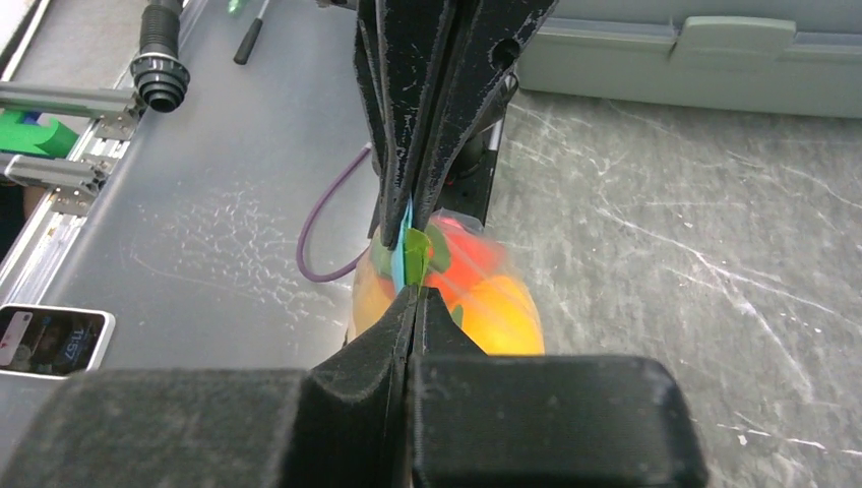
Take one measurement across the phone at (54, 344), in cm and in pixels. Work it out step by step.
Actual size ≈ 8.0 cm
Endpoints: (52, 378), (58, 307)
Apparent size = √((58 − 52)² + (378 − 307)²) = 71 px
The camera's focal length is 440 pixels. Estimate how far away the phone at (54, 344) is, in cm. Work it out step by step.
Distance from the camera = focal length × actual size ÷ apparent size = 440 × 8.0 ÷ 71 = 49.6 cm
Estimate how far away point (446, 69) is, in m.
0.124
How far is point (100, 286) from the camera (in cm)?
51.9
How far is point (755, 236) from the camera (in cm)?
44.5
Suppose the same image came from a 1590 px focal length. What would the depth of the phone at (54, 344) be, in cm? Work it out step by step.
Distance from the camera = focal length × actual size ÷ apparent size = 1590 × 8.0 ÷ 71 = 179.2 cm
